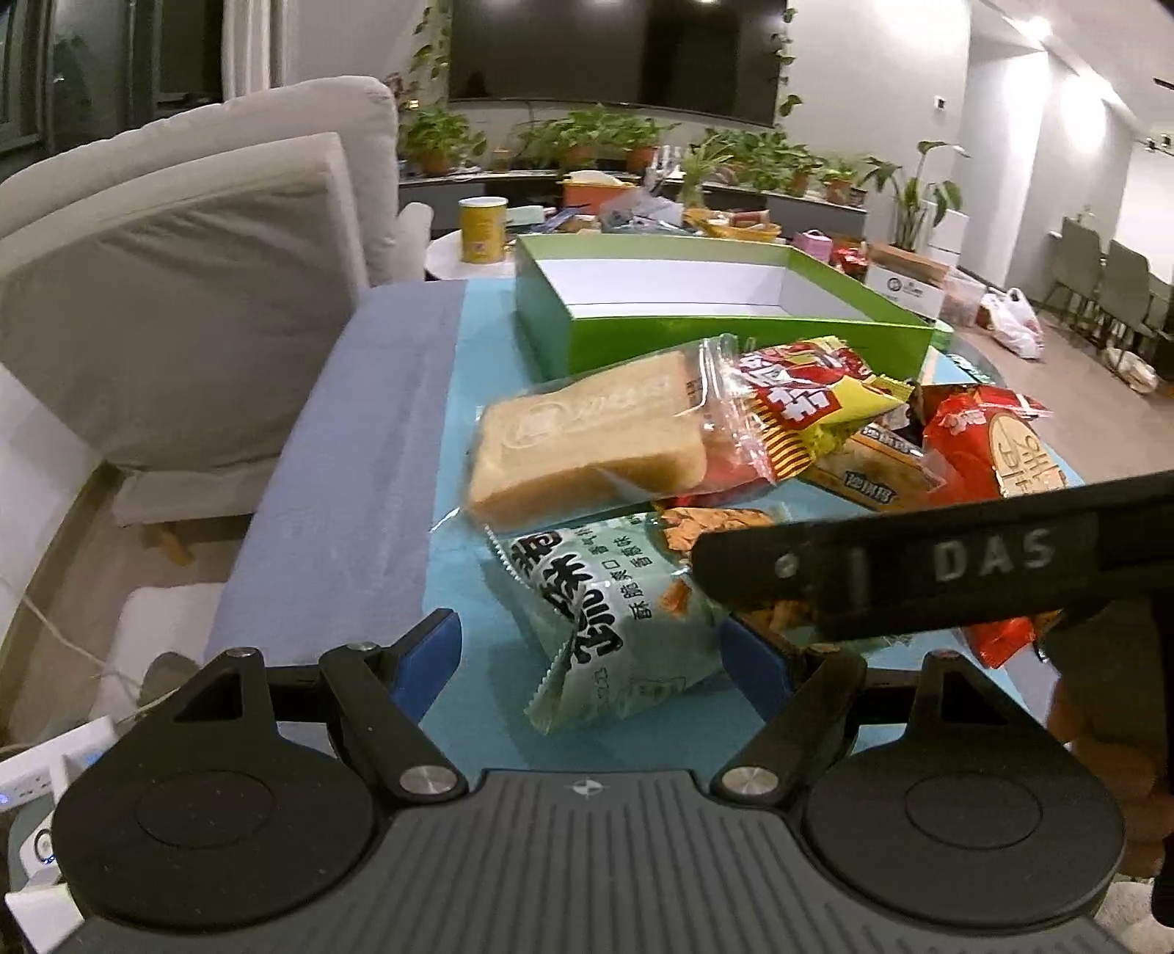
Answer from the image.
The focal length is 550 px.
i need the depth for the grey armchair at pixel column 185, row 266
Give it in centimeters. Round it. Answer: roughly 41 cm
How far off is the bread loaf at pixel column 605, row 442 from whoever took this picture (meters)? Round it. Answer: roughly 0.22 m
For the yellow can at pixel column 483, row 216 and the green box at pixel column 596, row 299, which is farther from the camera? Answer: the yellow can
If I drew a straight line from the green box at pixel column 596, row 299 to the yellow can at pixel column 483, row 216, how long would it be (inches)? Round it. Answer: roughly 21 in
